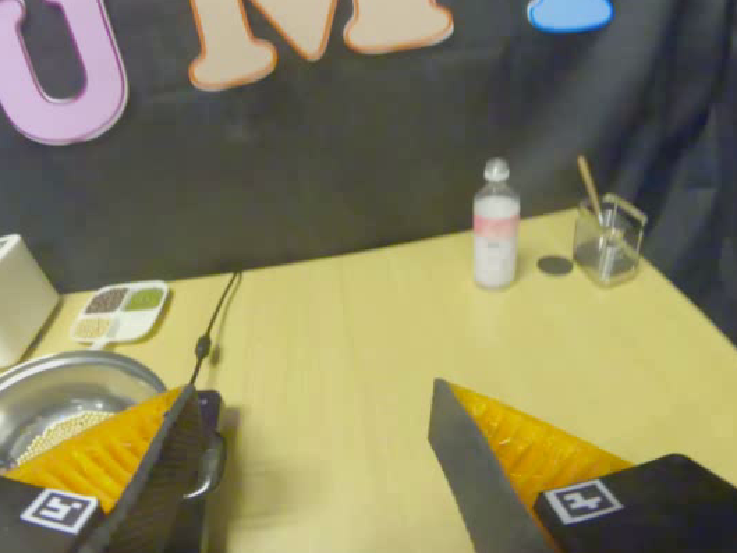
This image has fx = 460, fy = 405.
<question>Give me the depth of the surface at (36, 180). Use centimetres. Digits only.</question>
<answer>53.0</answer>
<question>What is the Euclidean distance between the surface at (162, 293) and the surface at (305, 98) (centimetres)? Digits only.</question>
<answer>41.0</answer>
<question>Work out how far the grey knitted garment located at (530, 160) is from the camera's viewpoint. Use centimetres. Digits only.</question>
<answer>not found</answer>
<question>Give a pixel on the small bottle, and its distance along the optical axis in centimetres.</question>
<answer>(495, 224), 54.1 centimeters</answer>
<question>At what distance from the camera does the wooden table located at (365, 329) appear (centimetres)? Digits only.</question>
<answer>57.0</answer>
